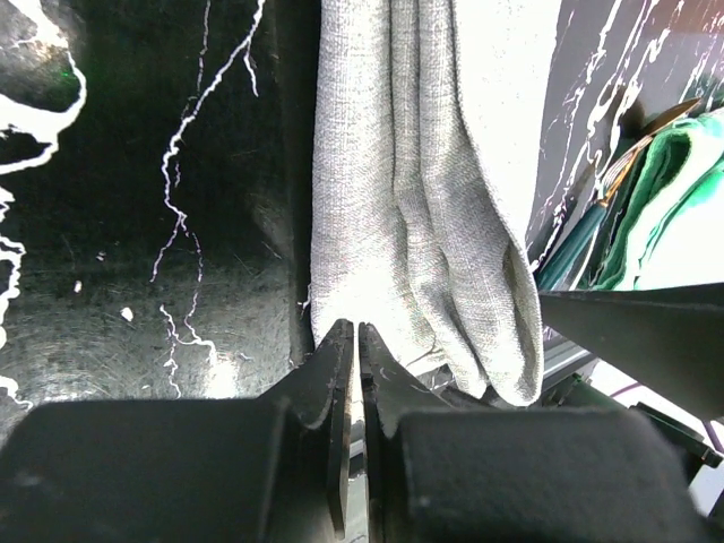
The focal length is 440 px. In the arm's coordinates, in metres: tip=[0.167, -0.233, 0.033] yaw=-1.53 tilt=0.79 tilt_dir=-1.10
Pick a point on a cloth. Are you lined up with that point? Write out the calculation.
Cloth: at (431, 89)
Going straight down, the gripper lands at: (327, 310)
Gap right in the image ≈ 0.026 m
Gap up in the image ≈ 0.074 m
Image right, in the arm's axes = (cos(yaw), sin(yaw)) = (cos(-1.53), sin(-1.53)) = (0.041, -0.999)
Image up, in the arm's axes = (-sin(yaw), cos(yaw)) = (0.999, 0.041)
Move = gap right × image right + gap up × image up = 0.026 × (0.041, -0.999) + 0.074 × (0.999, 0.041) = (0.075, -0.023) m
Goal = tip + move = (0.167, -0.233) + (0.075, -0.023) = (0.242, -0.256) m
Distance to move = √(0.075² + (-0.023)²) = 0.078 m
Lined up (within 0.02 m)? 0.078 ≥ 0.02, so no
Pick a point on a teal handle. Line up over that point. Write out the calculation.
Teal handle: at (557, 268)
Going straight down, the gripper lands at: (327, 310)
Gap right in the image ≈ 0.198 m
Gap up in the image ≈ -0.061 m (measured parallel to the ground, though from here the point appears above the landing spot)
Image right, in the arm's axes = (cos(yaw), sin(yaw)) = (cos(-1.53), sin(-1.53)) = (0.041, -0.999)
Image up, in the arm's axes = (-sin(yaw), cos(yaw)) = (0.999, 0.041)
Move = gap right × image right + gap up × image up = 0.198 × (0.041, -0.999) + (-0.061) × (0.999, 0.041) = (-0.053, -0.200) m
Goal = tip + move = (0.167, -0.233) + (-0.053, -0.200) = (0.114, -0.433) m
Distance to move = √((-0.053)² + (-0.200)²) = 0.207 m
Lined up already (within 0.02 m)? 0.207 ≥ 0.02, so no
